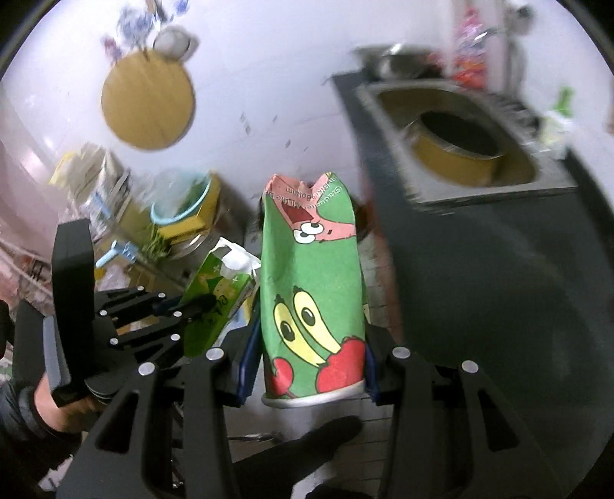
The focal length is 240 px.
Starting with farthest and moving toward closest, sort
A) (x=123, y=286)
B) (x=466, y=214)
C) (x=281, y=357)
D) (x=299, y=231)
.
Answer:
(x=123, y=286) > (x=466, y=214) > (x=299, y=231) > (x=281, y=357)

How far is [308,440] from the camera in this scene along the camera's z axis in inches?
24.04

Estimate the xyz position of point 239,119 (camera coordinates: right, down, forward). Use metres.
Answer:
(-0.282, -0.540, 0.827)

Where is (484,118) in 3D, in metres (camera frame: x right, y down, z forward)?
(0.455, -0.343, 0.406)

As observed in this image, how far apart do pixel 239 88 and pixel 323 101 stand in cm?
32.9

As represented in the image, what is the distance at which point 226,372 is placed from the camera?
7.3cm

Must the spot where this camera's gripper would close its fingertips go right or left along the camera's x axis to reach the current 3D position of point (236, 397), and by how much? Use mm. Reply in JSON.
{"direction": "left", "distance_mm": 25}

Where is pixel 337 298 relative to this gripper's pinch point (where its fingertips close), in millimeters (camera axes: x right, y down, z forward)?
(12, -16, -25)

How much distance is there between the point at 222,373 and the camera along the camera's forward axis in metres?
0.07

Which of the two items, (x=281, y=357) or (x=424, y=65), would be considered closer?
(x=281, y=357)

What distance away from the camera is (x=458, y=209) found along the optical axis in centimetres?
28.4

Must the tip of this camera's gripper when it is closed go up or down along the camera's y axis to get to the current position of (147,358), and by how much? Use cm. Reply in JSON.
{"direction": "down", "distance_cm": 4.0}

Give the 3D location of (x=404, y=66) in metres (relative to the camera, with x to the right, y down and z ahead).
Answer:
(0.274, -0.528, 0.477)

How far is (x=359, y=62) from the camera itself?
628 millimetres

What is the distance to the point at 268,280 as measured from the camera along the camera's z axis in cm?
10.4

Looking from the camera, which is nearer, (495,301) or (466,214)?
(495,301)

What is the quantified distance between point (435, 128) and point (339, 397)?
0.58 meters

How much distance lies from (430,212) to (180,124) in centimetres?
98.6

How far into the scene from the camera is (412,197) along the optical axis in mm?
311

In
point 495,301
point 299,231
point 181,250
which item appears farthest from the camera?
point 181,250

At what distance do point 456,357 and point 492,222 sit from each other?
0.20 meters

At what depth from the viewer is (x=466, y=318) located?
8.41 inches

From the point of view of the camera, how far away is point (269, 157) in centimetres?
100.8

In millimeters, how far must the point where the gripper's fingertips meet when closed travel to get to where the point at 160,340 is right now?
117

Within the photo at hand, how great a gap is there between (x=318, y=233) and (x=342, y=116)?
0.90 meters

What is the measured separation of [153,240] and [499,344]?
117.7 centimetres

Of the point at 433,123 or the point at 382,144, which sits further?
the point at 433,123
